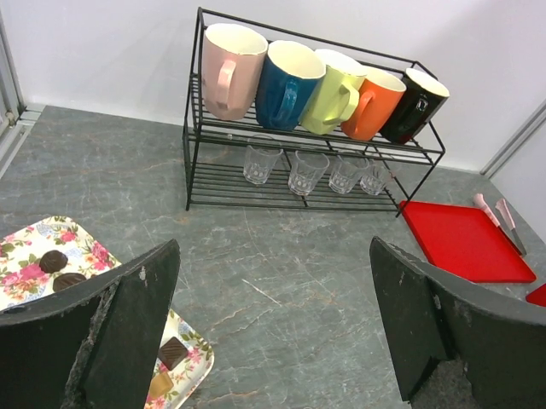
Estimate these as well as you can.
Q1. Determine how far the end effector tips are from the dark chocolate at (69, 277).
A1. 37.0 centimetres.

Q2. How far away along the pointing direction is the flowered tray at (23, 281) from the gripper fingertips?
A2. About 9.9 centimetres.

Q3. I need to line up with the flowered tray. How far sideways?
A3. Probably 29.8 centimetres left.

